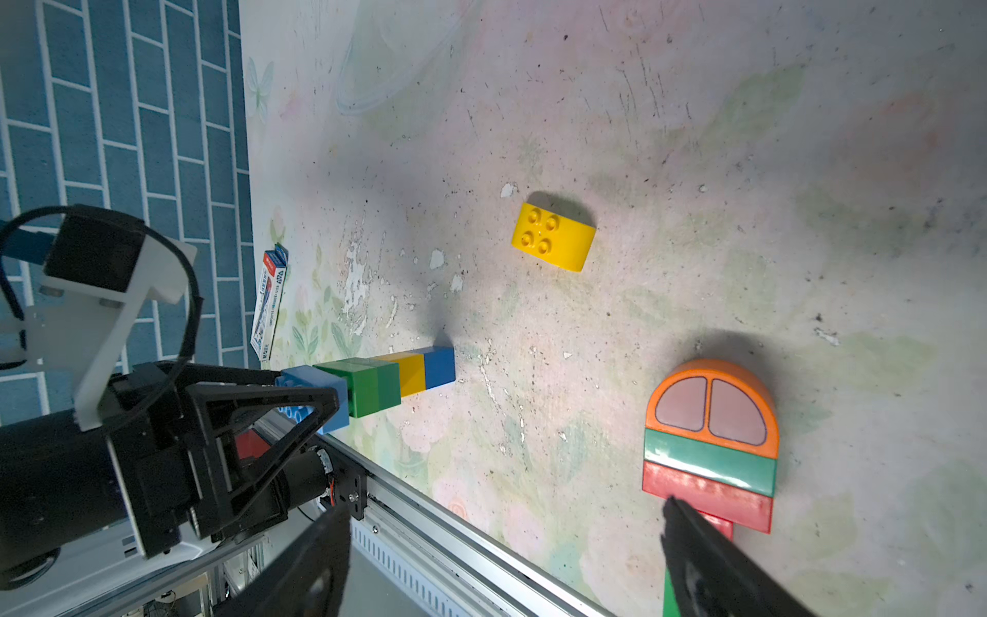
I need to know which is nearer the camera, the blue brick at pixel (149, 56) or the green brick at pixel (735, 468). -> The green brick
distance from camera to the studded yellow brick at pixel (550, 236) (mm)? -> 249 mm
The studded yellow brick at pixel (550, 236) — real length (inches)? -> 2.2 in
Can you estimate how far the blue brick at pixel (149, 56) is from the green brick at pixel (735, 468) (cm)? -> 89.3 cm
